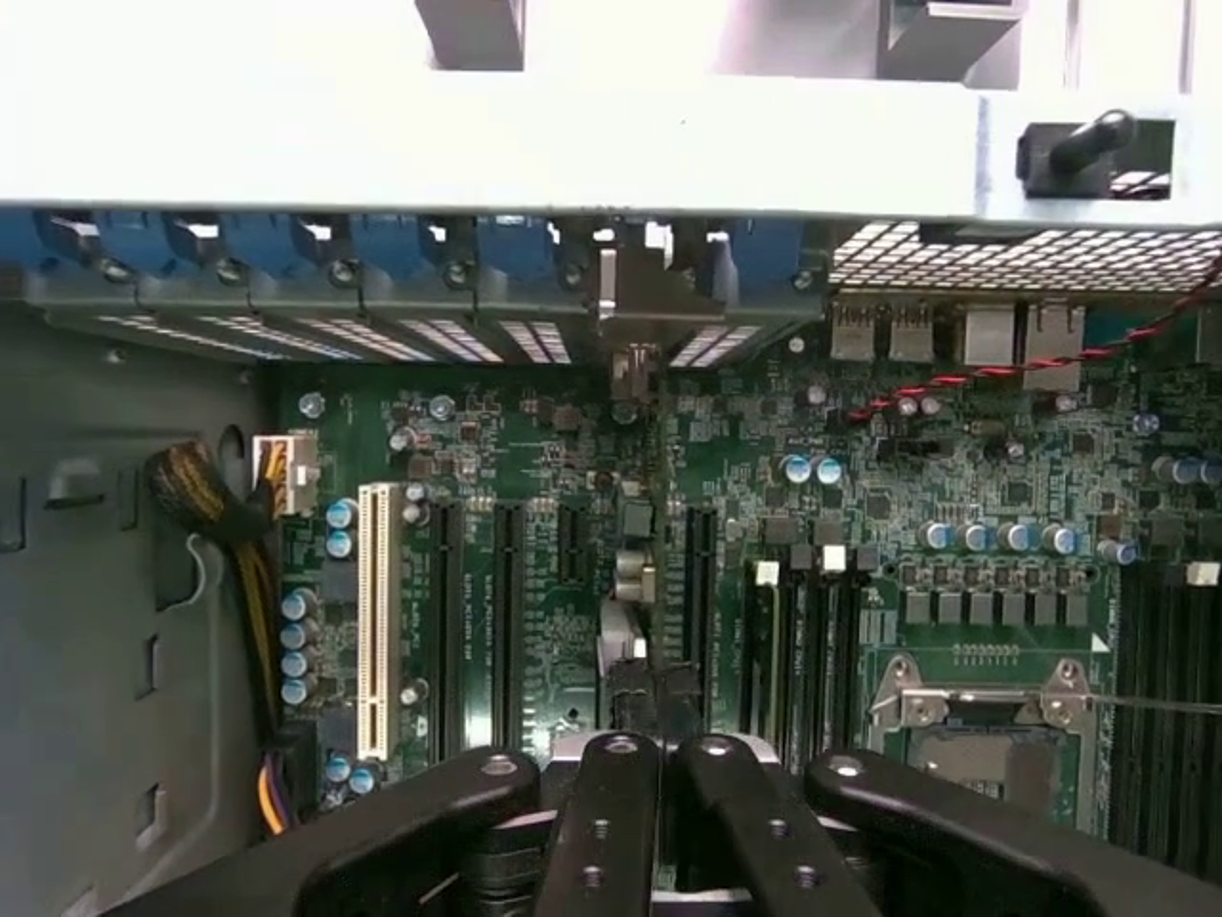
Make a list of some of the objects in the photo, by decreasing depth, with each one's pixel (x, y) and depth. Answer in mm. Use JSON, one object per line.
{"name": "green motherboard", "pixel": [934, 583], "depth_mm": 245}
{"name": "black memory slot", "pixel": [842, 715], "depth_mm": 245}
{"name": "black memory slot", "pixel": [447, 732], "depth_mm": 243}
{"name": "blue capacitor", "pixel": [337, 768], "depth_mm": 240}
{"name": "black memory slot", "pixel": [816, 597], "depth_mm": 240}
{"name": "blue capacitor", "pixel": [361, 782], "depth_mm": 240}
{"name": "blue capacitor", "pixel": [294, 665], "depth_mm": 238}
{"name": "blue capacitor", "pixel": [302, 602], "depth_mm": 238}
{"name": "black memory slot", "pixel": [508, 541], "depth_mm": 237}
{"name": "black memory slot", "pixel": [699, 545], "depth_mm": 237}
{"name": "blue capacitor", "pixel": [829, 470], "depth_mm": 236}
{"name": "blue capacitor", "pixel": [342, 512], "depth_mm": 236}
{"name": "blue capacitor", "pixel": [338, 545], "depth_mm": 236}
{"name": "white PCI slot", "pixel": [380, 505], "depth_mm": 231}
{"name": "blue plastic clip", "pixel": [766, 255], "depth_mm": 125}
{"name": "blue plastic clip", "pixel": [524, 249], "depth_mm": 123}
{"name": "blue plastic clip", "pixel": [403, 247], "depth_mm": 122}
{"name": "blue plastic clip", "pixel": [277, 245], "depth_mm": 122}
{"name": "blue plastic clip", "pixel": [147, 243], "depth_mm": 121}

